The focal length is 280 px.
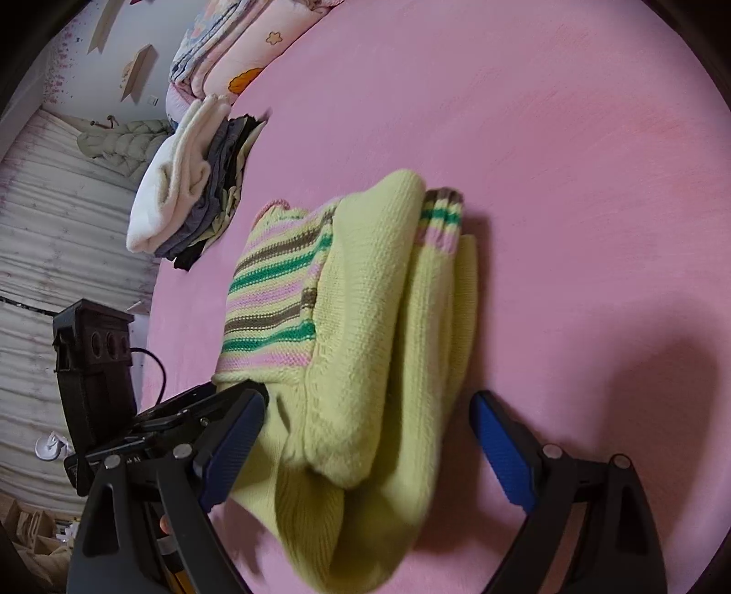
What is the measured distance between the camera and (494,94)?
4.96 inches

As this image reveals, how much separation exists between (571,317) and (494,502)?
81 mm

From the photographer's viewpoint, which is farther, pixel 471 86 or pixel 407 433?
pixel 471 86

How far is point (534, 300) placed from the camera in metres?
0.099

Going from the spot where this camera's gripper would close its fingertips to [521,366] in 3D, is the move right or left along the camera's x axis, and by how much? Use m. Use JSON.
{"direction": "right", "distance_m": 0.060}

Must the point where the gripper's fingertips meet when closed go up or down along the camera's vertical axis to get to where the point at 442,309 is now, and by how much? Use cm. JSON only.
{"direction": "up", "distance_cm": 3.9}

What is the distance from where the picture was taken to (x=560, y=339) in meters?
0.088

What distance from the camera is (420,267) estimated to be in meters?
0.099

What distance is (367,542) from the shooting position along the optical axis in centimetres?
8.4

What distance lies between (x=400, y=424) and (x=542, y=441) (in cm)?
5.7

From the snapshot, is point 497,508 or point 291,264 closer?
point 497,508

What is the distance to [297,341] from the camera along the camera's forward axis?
0.122 m

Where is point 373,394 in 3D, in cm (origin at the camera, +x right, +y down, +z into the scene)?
(0.2, 2.6, 8.8)

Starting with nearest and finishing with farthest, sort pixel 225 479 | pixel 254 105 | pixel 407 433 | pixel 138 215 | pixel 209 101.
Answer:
pixel 225 479
pixel 407 433
pixel 209 101
pixel 138 215
pixel 254 105

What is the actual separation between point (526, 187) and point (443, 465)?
0.135 metres

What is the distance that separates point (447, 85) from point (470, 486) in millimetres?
257

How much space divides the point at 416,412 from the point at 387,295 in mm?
41

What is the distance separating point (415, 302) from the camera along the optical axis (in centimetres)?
9.7

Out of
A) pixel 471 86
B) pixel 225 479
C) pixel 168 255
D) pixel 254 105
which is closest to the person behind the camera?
pixel 225 479

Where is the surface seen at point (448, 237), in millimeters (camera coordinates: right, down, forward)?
(32, -30, 103)

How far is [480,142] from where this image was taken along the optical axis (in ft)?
0.426

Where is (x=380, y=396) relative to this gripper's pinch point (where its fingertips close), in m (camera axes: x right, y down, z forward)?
(0.004, -0.009, -0.039)

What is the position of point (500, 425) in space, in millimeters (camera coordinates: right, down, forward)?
(45, 37, 82)

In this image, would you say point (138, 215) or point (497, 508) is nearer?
point (497, 508)

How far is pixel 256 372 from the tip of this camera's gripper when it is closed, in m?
0.062

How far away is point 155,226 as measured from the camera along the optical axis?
36.0 centimetres
